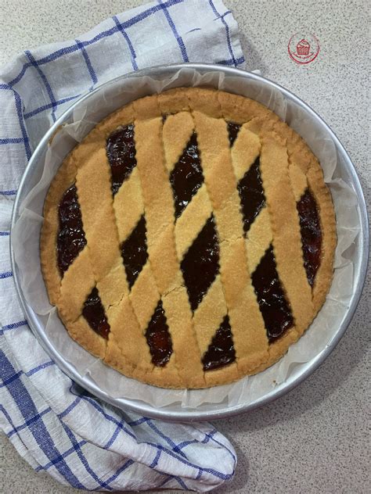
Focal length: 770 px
(1) In the real world, how wide is the golden baked crust? Use m.
Solution: 0.239 metres
(2) Teleop here, how wide is the parchment paper liner so I can set the jaws? Use m.
Solution: 0.272 metres
(3) Please, the length of the lattice pastry strip near (163, 242)? Use m.
Solution: 0.208 metres
